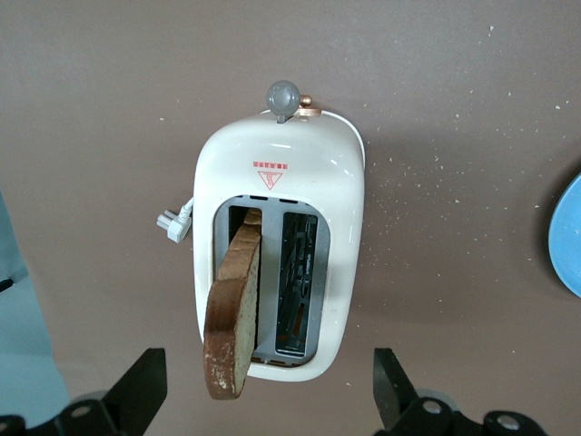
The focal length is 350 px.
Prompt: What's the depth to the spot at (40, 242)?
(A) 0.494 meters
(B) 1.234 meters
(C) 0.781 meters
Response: (A)

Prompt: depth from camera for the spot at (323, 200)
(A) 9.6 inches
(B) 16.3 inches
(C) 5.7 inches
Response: (A)

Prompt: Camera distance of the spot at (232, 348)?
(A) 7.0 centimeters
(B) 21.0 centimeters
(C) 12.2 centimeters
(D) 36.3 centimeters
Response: (B)

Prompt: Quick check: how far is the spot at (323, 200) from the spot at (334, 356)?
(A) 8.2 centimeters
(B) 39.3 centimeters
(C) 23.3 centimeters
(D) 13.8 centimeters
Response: (D)

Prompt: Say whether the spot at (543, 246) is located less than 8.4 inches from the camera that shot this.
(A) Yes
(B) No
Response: (B)

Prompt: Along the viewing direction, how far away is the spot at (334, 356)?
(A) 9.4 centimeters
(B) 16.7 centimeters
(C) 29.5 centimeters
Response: (C)

